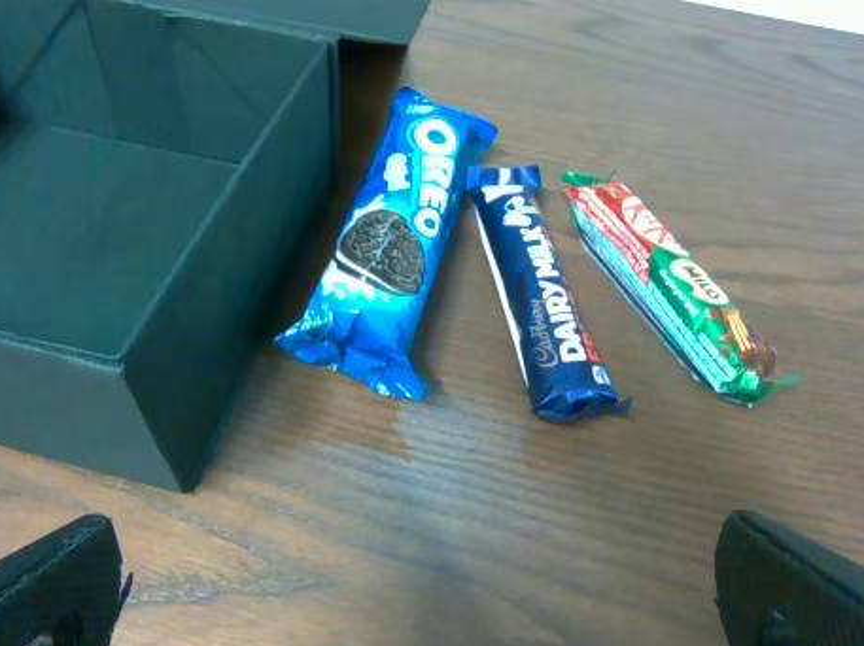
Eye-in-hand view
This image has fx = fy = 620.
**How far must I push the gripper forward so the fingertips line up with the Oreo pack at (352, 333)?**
~129 mm

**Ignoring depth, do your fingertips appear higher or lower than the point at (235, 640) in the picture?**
higher

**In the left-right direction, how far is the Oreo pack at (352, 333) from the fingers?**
left by 21 mm

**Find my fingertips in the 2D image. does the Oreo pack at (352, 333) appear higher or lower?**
higher

